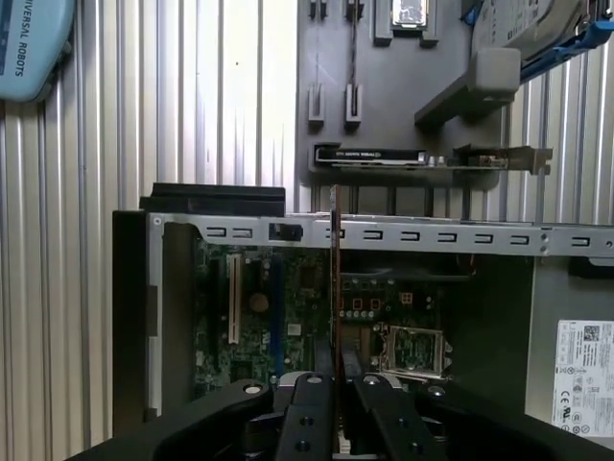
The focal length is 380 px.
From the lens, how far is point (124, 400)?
0.23 metres

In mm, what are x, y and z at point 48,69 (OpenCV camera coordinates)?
(-238, -151, 343)

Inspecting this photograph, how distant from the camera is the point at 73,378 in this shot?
1.284 ft

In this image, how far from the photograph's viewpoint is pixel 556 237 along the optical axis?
0.23 meters

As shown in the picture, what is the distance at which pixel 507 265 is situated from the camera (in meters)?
0.27

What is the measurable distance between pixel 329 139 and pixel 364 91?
58 mm

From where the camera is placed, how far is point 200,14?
14.64 inches

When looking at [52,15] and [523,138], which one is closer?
[52,15]

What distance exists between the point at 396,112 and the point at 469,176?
0.10 meters

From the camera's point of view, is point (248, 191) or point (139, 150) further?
point (139, 150)

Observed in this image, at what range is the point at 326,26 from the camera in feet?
1.21

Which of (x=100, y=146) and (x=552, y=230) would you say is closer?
(x=552, y=230)

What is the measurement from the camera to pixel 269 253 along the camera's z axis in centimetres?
38.0

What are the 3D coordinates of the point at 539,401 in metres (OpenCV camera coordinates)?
(0.153, 0.110, 0.247)

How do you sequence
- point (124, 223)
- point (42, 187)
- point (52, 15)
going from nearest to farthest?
point (124, 223)
point (52, 15)
point (42, 187)

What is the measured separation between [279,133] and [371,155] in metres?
0.11

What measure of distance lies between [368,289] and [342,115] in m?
0.17

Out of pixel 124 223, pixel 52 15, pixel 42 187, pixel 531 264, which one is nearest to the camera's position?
pixel 124 223

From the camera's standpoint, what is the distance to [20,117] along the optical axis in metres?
0.37

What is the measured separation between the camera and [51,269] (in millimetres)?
383

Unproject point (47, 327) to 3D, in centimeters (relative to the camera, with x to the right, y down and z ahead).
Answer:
(-26.9, 9.6, 38.8)

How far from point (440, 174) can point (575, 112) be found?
0.16 meters

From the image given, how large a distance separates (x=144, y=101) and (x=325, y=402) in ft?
1.20
